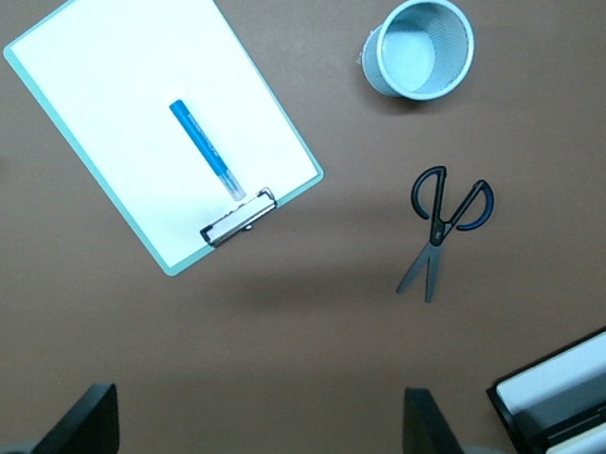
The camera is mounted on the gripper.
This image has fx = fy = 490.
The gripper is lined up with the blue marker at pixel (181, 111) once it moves 4.4 inches to the left and 5.5 inches up.
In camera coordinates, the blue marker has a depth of 20.9 inches.
